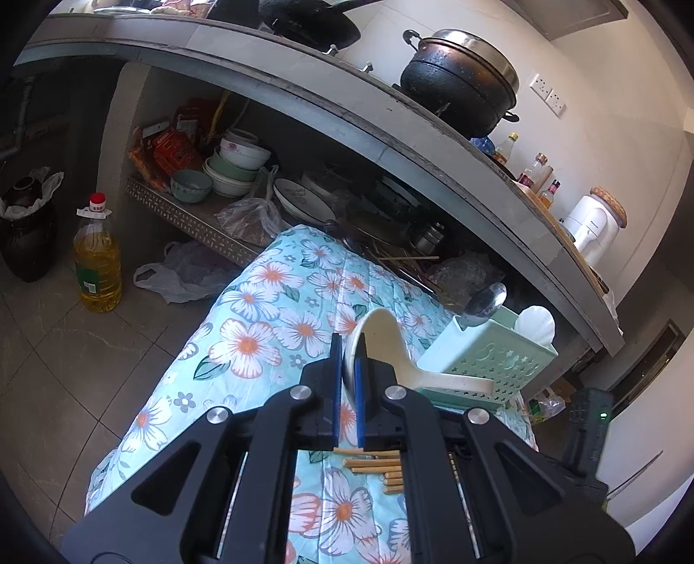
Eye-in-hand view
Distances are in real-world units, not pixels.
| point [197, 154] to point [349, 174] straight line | 48 cm |
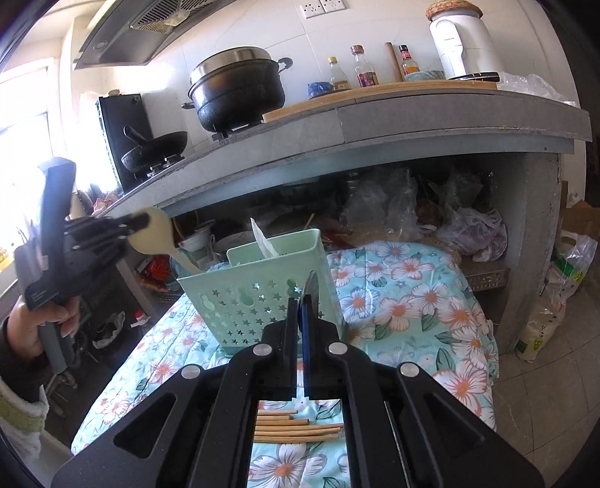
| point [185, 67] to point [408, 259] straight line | 124 cm |
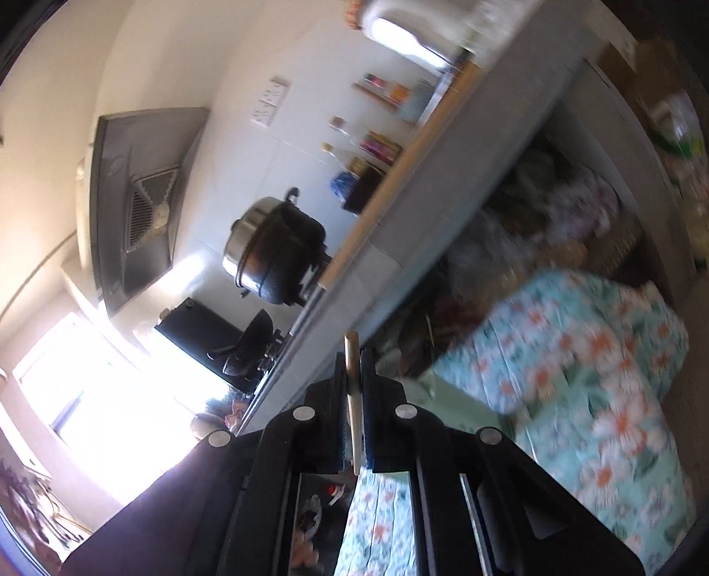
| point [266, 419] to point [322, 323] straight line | 43 cm |
